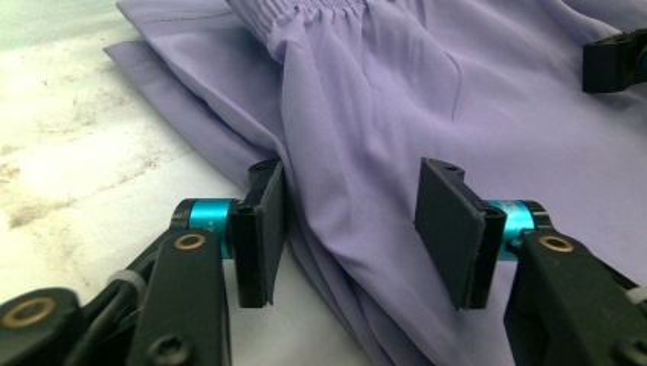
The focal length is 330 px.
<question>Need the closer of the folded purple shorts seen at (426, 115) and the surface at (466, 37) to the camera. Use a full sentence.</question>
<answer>Checking the folded purple shorts seen at (426, 115) against the surface at (466, 37), the one with less depth is the folded purple shorts seen at (426, 115).</answer>
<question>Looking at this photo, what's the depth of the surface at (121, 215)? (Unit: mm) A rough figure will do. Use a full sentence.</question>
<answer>Measured from the camera, the surface at (121, 215) is 101 millimetres away.</answer>
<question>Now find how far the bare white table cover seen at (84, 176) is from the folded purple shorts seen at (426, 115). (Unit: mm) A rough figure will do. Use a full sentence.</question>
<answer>The folded purple shorts seen at (426, 115) and the bare white table cover seen at (84, 176) are 116 millimetres apart.</answer>
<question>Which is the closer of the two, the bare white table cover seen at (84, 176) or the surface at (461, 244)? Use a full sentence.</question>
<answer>Between the bare white table cover seen at (84, 176) and the surface at (461, 244), the one more in the foreground is the surface at (461, 244).</answer>
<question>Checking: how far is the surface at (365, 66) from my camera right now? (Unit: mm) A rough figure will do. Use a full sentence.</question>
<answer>From the lens, the surface at (365, 66) is about 124 millimetres away.</answer>
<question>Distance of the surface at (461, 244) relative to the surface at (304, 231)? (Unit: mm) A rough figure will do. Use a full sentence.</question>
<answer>A string stretched from the surface at (304, 231) to the surface at (461, 244) would measure 40 millimetres.</answer>
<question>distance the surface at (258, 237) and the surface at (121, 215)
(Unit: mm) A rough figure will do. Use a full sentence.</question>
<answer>Measured in 3D, the distance from the surface at (258, 237) to the surface at (121, 215) is 58 millimetres.</answer>
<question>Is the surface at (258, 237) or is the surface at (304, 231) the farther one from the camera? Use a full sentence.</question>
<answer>Given the surface at (258, 237) and the surface at (304, 231), the farther one from the lens is the surface at (304, 231).</answer>
